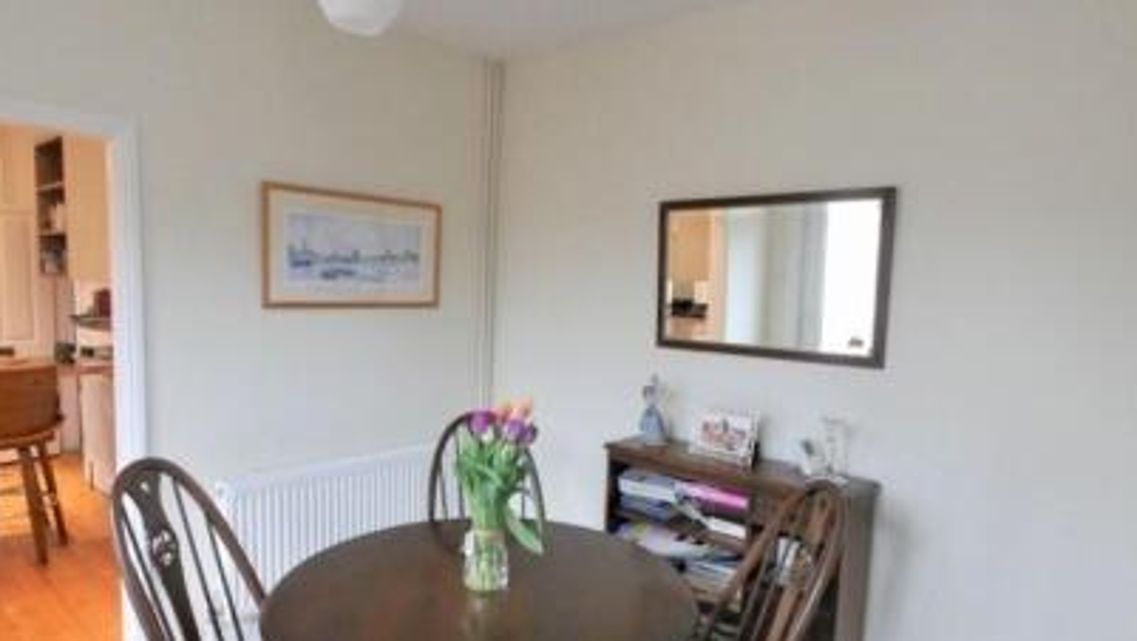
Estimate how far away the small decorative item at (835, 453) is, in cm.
227.2
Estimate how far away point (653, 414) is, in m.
2.722
